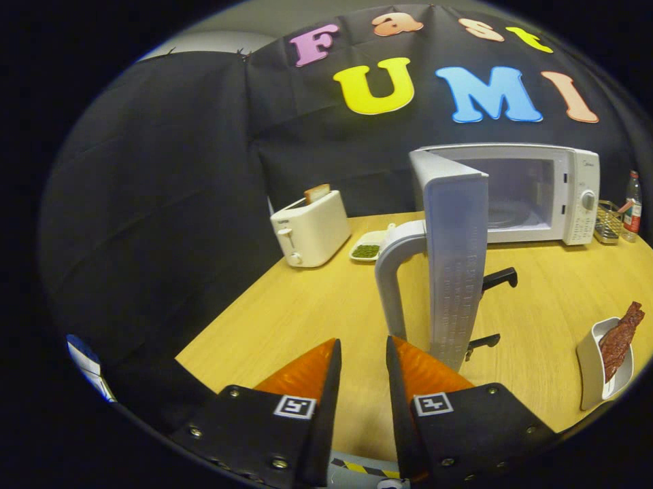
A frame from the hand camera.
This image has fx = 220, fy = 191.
* **more distant: the point at 258,248 or the point at 371,269:** The point at 258,248
* **the microwave door at 459,272 camera distance:** 91 millimetres
* **depth to the point at 341,320:** 359 millimetres
